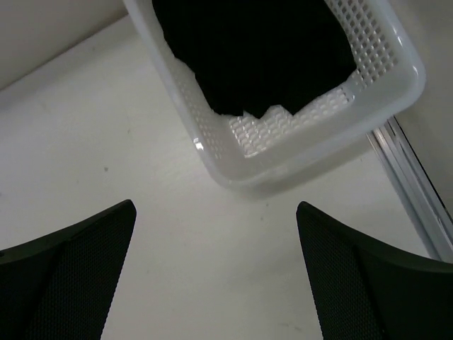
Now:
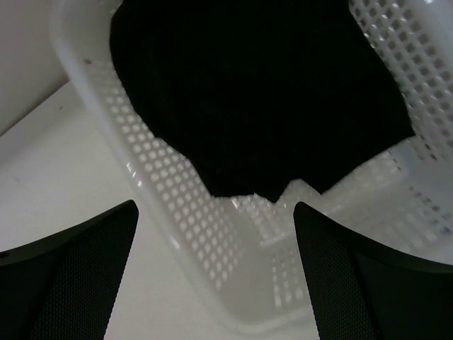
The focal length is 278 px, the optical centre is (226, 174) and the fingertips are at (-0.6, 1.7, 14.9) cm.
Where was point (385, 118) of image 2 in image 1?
[339, 61]
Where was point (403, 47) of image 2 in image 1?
[350, 8]
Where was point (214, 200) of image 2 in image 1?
[213, 112]
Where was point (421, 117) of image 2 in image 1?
[362, 59]
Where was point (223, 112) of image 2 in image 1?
[226, 48]
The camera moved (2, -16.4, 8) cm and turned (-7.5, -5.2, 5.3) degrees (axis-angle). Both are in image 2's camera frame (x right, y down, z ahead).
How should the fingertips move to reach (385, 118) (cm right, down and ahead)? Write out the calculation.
Match in image 1: (339, 61)
Lens distortion: small
Without the rotation = (339, 61) rotated by (7.5, 5.2, -5.3) degrees = (365, -3)
Parallax in y = -3 - 118 = -121 px
Pixels from centre = -3 - 174 = -177 px
Depth = (focal length * move down - pixels from centre * move ahead) / parallax = (278 * (-16.4) - (-177) * 8) / (-121) = (-4559.2 - (-1416)) / (-121) = -3143.2 / (-121) = 26.0 cm
Right of the camera = (x - centre x) * depth / focal length = (385 - 226) * 26.0 / 278 = 14.9 cm
Down from the camera = (y - centre y) * depth / focal length = (118 - 174) * 26.0 / 278 = -5.2 cm
From the fingertips = (right, down, depth) - fingertips = (14.9, -5.2, 26.0) - (-0.6, 1.7, 14.9) = (15.5, -6.9, 11.1) cm
Between the fingers? no
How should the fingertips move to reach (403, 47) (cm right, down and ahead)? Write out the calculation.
Match in image 1: (350, 8)
Lens distortion: small
Without the rotation = (350, 8) rotated by (7.5, 5.2, -5.3) degrees = (376, -70)
Parallax in y = -70 - 47 = -117 px
Pixels from centre = -70 - 174 = -244 px
Depth = (focal length * move down - pixels from centre * move ahead) / parallax = (278 * (-16.4) - (-244) * 8) / (-117) = (-4559.2 - (-1952)) / (-117) = -2607.2 / (-117) = 22.3 cm
Right of the camera ≈ 14.4 cm
Down from the camera ≈ -10.3 cm
From the fingertips = (right, down, depth) - fingertips = (14.4, -10.3, 22.3) - (-0.6, 1.7, 14.9) = (15.0, -12.0, 7.4) cm
Between the fingers? no
